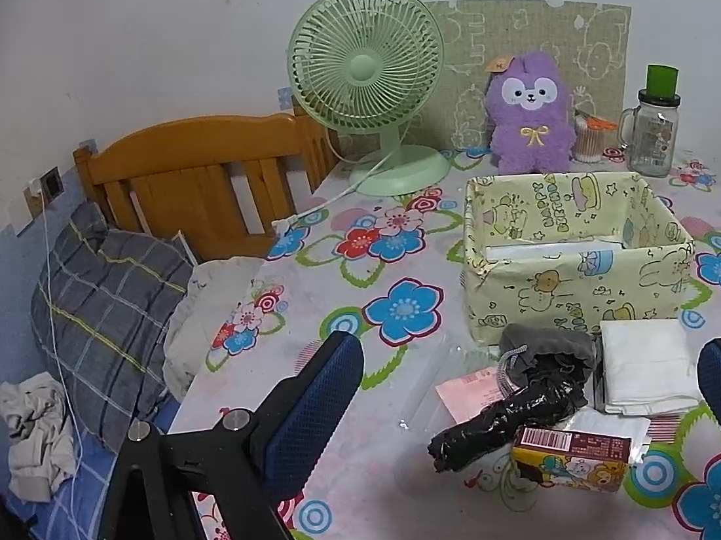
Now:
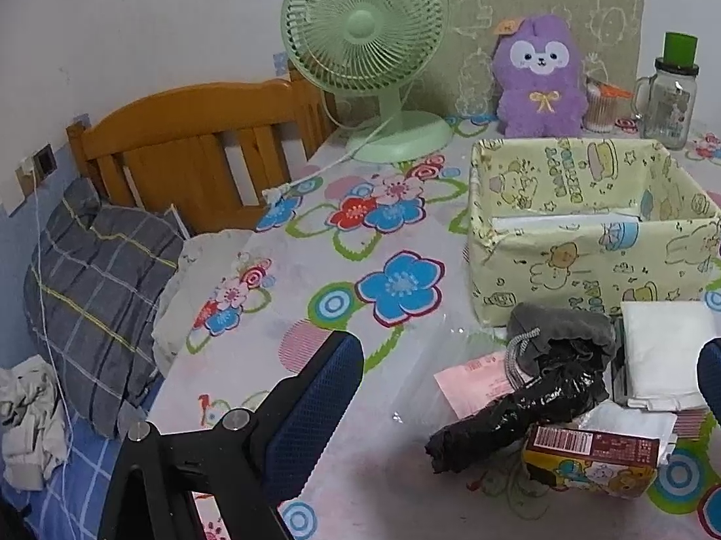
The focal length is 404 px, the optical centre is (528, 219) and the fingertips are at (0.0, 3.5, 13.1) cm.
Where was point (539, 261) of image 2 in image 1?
[526, 286]
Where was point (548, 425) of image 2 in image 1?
[534, 427]
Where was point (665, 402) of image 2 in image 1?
[639, 407]
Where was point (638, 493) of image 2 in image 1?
[615, 487]
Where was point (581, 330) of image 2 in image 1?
[563, 346]
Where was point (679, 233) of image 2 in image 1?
[651, 259]
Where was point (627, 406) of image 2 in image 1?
[605, 412]
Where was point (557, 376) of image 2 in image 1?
[541, 386]
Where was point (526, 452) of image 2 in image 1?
[515, 450]
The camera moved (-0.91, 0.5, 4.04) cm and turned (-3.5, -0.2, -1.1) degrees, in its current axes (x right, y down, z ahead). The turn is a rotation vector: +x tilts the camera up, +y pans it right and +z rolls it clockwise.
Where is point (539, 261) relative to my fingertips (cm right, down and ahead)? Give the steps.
Match in image 1: (526, 286)
Lens distortion: small
Corrected for the turn = (526, 286) rotated by (3.5, 0.2, 1.1) degrees = (526, 261)
Parallax in x = 526 − 539 = -13 px
Pixels from centre = 526 − 528 = -2 px
Depth = (focal length × move right − pixels from centre × move ahead) ÷ parallax = (404 × (-0.91) − (-2) × 4.04) ÷ (-13) = (-367.64 − (-8.08)) ÷ (-13) = -359.56 ÷ (-13) = 27.7 cm
Right of the camera = (x − centre x) × depth ÷ focal length = (539 − 528) × 27.7 ÷ 404 = 0.8 cm
Down from the camera = (y − centre y) × depth ÷ focal length = (261 − 219) × 27.7 ÷ 404 = 2.9 cm
From the fingertips = (right, down, depth) − fingertips = (0.8, 2.9, 27.7) − (0.0, 3.5, 13.1) = (0.8, -0.6, 14.6) cm
Is that point where the fingertips would close? no
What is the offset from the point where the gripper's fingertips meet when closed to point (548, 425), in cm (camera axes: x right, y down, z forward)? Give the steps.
Match in image 1: (534, 427)
Lens distortion: too large to triangulate
Depth by eye ≈ 21.6 cm
Right of the camera ≈ 1.2 cm
Down from the camera ≈ 12.2 cm
From the fingertips = (right, down, depth) − fingertips = (1.2, 12.2, 21.6) − (0.0, 3.5, 13.1) = (1.2, 8.7, 8.5) cm
Is that point where the fingertips would close? no
